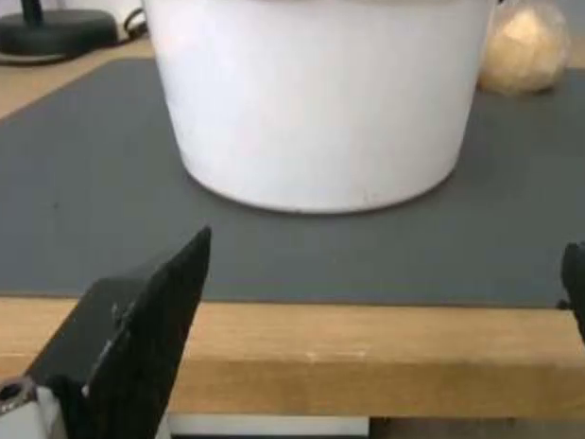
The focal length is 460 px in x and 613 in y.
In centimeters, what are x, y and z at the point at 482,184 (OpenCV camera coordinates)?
(12.7, -1.8, 29.5)

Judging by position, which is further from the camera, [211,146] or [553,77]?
[553,77]

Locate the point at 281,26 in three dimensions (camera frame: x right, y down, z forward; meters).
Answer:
(-0.004, -0.066, 0.218)

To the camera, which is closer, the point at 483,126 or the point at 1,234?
the point at 1,234

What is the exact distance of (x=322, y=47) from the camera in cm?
22.0

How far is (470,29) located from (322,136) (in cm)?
9.1

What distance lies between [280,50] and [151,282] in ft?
0.47

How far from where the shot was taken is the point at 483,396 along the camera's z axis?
0.18 meters

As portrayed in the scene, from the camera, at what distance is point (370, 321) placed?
201mm

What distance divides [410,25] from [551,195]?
0.453ft

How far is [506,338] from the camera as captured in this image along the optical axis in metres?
0.19

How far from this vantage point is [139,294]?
0.10 meters

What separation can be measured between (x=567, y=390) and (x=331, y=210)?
0.457 ft

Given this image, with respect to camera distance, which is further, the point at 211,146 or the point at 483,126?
the point at 483,126

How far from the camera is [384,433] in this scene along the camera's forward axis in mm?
1129

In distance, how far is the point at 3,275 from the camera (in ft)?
0.78

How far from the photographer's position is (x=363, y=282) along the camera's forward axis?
0.22 metres
